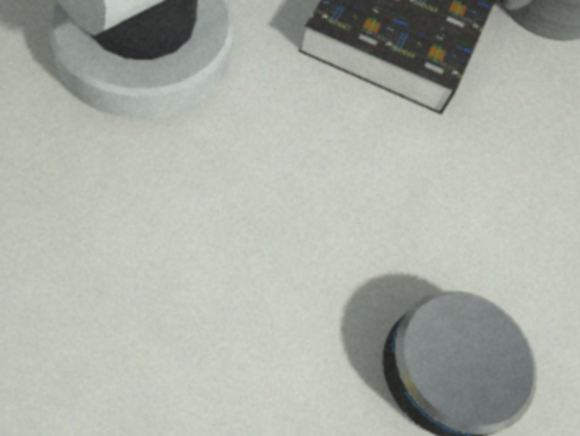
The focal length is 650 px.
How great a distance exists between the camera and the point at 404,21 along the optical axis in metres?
0.519

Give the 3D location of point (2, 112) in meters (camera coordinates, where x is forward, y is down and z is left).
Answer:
(0.460, -0.078, 0.213)

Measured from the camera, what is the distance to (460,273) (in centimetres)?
46.3

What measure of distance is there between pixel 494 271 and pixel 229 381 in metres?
0.200

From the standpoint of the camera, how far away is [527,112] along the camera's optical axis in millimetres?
536

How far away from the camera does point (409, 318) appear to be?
40.5 centimetres

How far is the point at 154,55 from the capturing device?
457 millimetres

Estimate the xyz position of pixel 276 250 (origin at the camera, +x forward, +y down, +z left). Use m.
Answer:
(0.448, 0.022, 0.010)

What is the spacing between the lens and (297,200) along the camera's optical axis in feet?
1.534

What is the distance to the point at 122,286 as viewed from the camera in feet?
1.372

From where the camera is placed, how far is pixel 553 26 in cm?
56.4

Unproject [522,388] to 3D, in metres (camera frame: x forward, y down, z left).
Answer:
(0.397, 0.098, -0.133)

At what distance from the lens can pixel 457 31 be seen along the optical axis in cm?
52.3

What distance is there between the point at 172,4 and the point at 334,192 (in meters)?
0.174
